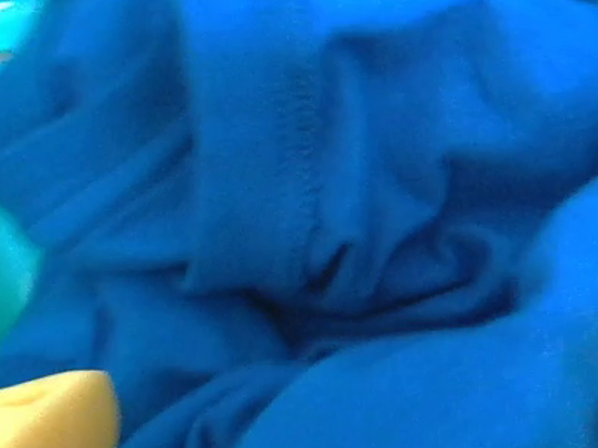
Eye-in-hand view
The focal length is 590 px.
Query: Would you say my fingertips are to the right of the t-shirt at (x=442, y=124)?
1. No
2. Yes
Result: 1.
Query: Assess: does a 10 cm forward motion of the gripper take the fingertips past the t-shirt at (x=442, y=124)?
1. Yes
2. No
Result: 1.
